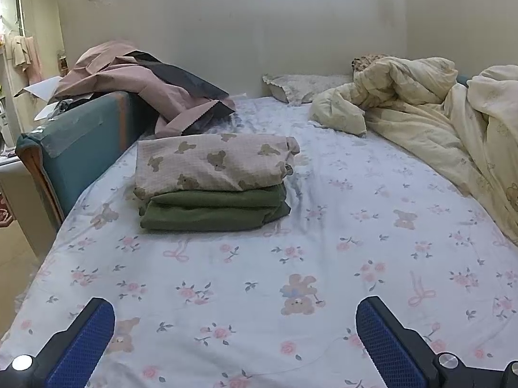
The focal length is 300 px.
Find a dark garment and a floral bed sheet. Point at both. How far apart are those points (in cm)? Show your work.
Dark garment: at (187, 210), depth ≈ 52.9 cm
Floral bed sheet: at (235, 386), depth ≈ 26.6 cm
Gap across the image ≈ 20.5 cm
Depth gap = 52.9 − 26.6 = 26.3 cm
Straight-line distance = √(gap across the image² + depth gap²) = √(20.5² + 26.3²) = 33.3 cm
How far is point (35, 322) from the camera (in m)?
0.336
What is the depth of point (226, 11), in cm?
128.8
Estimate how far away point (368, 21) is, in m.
1.276
